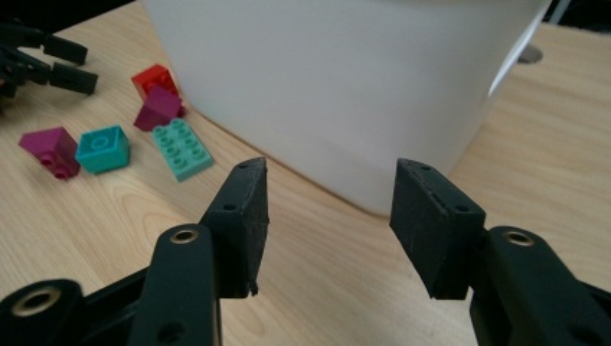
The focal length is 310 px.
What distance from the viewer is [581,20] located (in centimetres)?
159.8

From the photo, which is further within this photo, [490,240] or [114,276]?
[114,276]

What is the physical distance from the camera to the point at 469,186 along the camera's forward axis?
22.8cm

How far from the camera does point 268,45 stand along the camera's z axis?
0.162m

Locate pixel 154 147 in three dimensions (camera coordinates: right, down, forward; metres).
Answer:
(-0.134, -0.022, 0.280)

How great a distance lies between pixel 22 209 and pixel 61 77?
144 millimetres

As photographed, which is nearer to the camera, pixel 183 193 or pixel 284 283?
pixel 284 283

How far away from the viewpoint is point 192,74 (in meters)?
0.245

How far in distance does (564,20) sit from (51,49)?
2159 mm

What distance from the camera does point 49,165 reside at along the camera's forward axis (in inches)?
9.66

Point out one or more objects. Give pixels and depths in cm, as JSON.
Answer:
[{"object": "red brick", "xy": [154, 78], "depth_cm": 30.1}, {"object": "magenta brick", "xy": [159, 107], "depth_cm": 28.0}, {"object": "teal square brick", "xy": [104, 147], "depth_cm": 25.5}, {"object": "flat teal plate brick", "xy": [182, 147], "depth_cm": 26.3}]

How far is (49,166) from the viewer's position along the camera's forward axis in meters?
0.246

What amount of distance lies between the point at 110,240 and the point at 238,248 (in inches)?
7.54

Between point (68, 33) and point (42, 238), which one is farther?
point (68, 33)

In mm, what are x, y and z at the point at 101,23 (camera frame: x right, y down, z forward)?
(-308, -226, 470)

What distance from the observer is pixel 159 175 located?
258 mm

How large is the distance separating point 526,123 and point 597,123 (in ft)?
0.186

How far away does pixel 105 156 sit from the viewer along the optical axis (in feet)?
0.825
